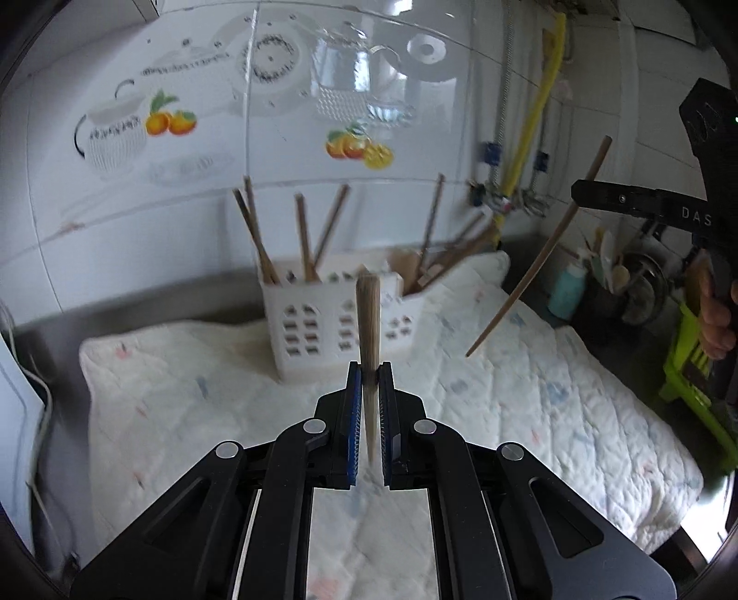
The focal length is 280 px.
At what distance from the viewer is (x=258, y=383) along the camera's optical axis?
332 mm

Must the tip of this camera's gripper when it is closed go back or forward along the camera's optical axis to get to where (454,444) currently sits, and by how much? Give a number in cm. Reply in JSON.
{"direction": "back", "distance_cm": 6.5}

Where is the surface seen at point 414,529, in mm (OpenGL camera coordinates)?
(39, -212, -195)

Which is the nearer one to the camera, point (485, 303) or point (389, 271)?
point (389, 271)

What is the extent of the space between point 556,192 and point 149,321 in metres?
0.840

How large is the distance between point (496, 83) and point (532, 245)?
0.395 metres

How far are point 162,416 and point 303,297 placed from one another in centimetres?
24.0

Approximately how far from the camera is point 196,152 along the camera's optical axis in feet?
0.812

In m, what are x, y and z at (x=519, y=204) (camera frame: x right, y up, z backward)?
(0.304, 0.193, -0.507)

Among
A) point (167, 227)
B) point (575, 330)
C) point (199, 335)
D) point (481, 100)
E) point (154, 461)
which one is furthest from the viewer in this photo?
point (575, 330)

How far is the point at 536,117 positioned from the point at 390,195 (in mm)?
311

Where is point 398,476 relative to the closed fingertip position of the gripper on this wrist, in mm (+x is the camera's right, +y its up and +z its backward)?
(7, -10, 69)

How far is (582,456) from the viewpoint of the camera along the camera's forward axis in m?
0.243

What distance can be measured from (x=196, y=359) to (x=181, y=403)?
0.222 ft

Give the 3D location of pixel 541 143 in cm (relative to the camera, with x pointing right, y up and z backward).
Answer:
(33.8, 30.8, -43.0)

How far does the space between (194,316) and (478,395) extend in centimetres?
38.8

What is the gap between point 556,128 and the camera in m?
0.479

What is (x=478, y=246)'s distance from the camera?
0.297 meters

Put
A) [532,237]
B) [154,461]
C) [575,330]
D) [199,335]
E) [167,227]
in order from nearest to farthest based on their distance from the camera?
[154,461] < [167,227] < [199,335] < [575,330] < [532,237]

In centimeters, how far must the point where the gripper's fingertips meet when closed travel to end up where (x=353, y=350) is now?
21.4

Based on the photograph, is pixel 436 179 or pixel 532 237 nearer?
pixel 436 179

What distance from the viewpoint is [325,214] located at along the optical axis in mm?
369

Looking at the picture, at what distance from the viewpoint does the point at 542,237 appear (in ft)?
2.025

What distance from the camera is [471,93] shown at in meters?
0.357

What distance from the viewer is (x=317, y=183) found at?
1.119 ft

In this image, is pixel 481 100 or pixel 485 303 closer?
pixel 481 100

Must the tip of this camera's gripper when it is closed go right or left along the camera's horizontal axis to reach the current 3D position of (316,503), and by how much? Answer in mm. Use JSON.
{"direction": "left", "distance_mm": 52}
